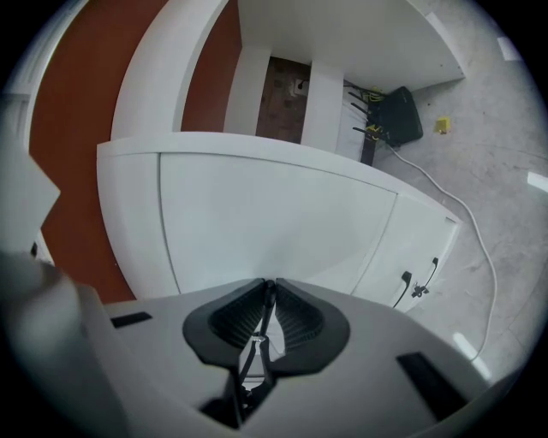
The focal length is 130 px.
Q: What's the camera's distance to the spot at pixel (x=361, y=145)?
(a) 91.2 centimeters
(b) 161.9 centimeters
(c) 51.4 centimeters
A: c
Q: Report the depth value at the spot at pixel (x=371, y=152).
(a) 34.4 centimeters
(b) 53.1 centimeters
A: b
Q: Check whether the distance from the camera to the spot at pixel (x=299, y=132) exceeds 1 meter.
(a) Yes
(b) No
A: b
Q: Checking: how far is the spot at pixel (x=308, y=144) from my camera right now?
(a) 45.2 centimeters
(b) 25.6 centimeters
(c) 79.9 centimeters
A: a
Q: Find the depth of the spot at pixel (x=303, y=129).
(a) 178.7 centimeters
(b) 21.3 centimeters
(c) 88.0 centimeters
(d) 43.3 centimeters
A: d
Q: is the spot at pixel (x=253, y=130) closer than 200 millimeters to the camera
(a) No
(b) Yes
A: a
